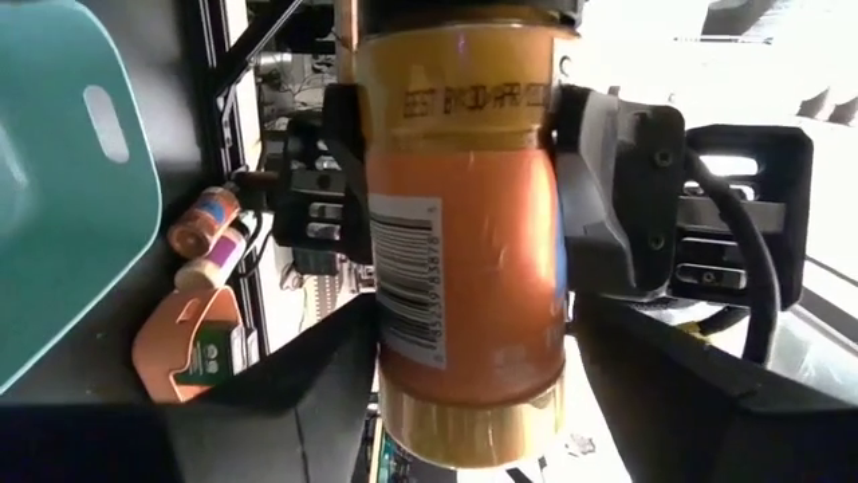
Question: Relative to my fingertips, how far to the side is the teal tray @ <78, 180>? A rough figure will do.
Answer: left: 24 centimeters

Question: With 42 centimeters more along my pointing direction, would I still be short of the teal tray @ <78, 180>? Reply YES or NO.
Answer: NO

